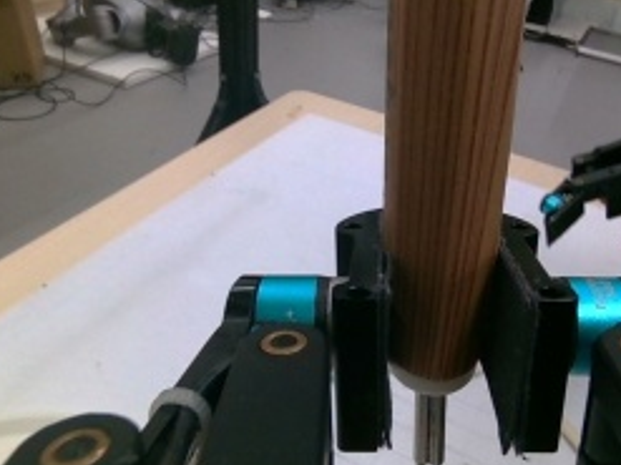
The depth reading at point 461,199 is 81mm.
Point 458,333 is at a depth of 91mm.
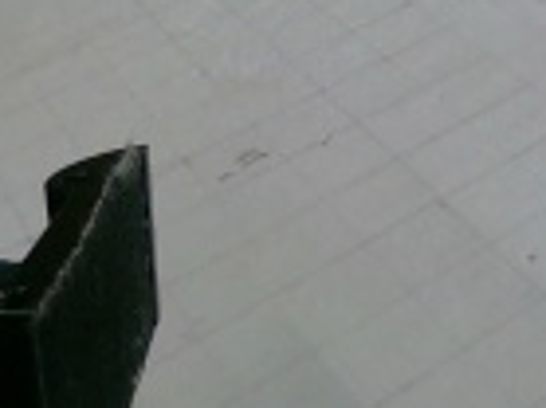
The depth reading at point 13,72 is 292mm.
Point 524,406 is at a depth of 175mm.
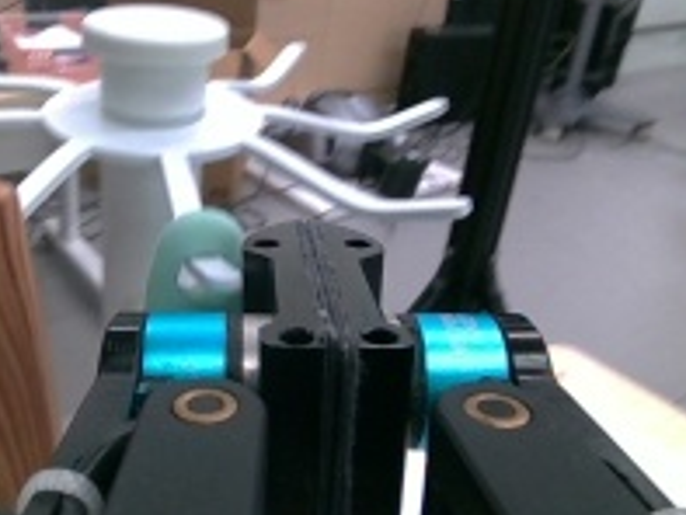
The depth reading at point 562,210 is 2797mm.
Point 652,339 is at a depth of 2133mm.
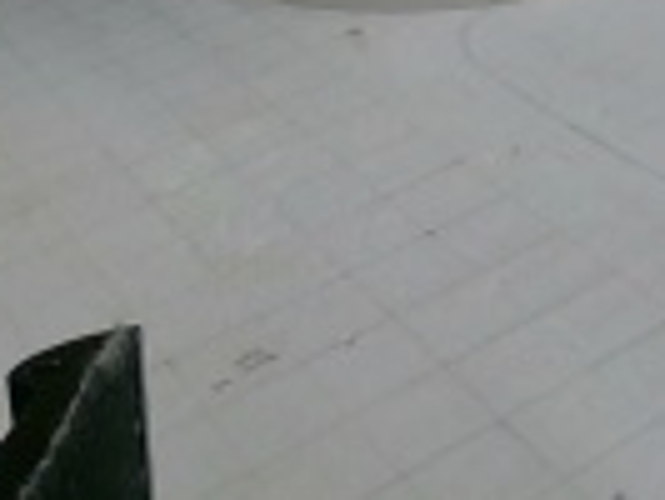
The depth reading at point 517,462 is 204mm.
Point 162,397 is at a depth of 229mm.
